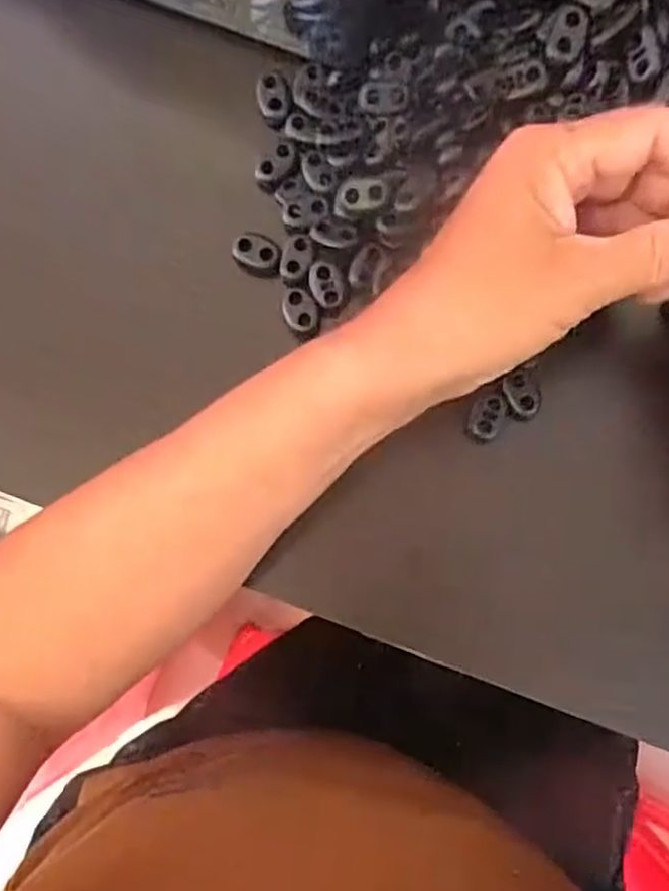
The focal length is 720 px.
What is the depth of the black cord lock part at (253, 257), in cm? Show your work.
Edge pixels: (231, 253), (281, 253)
Physical size ≈ 2.2 cm
Size in the image = 281 - 231 = 50 px
Distance = focal length × physical size / size in the image = 720 × 2.2 / 50 = 31.7 cm
